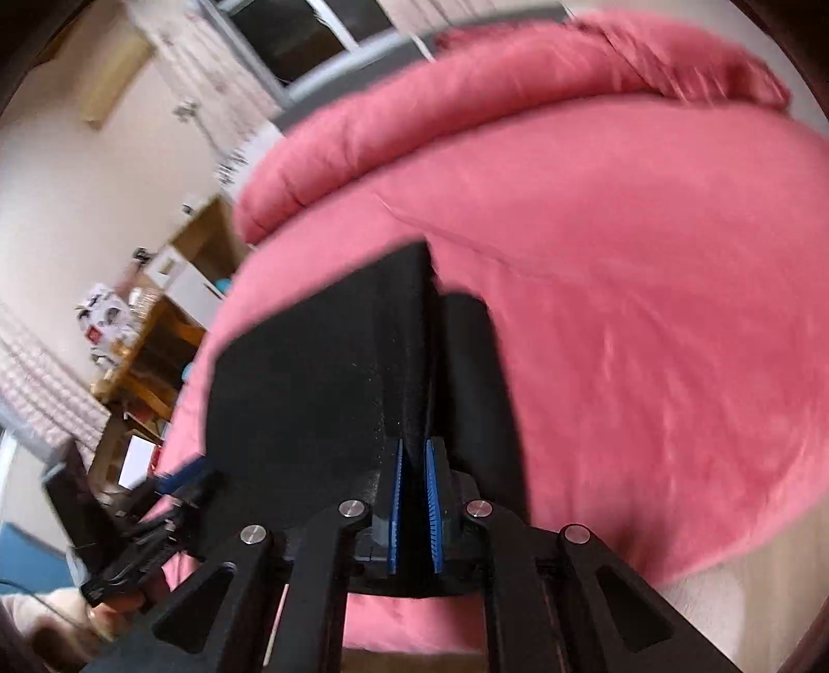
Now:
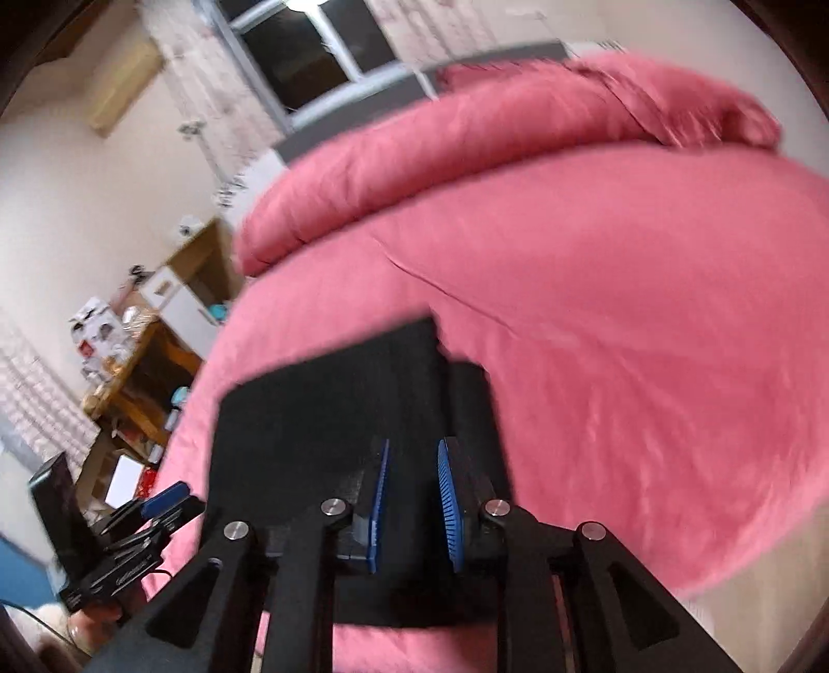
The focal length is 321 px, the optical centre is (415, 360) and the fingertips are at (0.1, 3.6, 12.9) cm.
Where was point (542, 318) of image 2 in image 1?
[548, 256]
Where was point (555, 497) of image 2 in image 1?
[568, 441]
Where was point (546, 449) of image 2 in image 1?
[556, 387]
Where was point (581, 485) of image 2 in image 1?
[597, 428]
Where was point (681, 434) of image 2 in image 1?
[705, 376]
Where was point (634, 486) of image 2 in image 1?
[656, 431]
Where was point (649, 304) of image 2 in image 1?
[662, 243]
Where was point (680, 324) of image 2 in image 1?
[696, 264]
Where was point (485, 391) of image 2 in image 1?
[485, 325]
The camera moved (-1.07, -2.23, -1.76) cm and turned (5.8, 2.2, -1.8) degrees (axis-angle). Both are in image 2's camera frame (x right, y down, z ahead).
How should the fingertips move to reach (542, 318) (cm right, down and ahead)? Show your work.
Match in image 1: (548, 256)
Lens distortion: too large to triangulate
Estimated depth ≈ 28.3 cm
Right of the camera ≈ 12.0 cm
Down from the camera ≈ -4.0 cm
From the fingertips = (right, down, depth) − fingertips = (12.0, -4.0, 28.3) − (0.1, 3.6, 12.9) = (11.9, -7.6, 15.4) cm
Between the fingers? no
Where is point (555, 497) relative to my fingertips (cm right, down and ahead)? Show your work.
Match in image 1: (568, 441)
Lens distortion: too large to triangulate
Estimated depth ≈ 18.1 cm
Right of the camera ≈ 9.1 cm
Down from the camera ≈ 9.0 cm
From the fingertips = (right, down, depth) − fingertips = (9.1, 9.0, 18.1) − (0.1, 3.6, 12.9) = (9.0, 5.4, 5.2) cm
Between the fingers? no
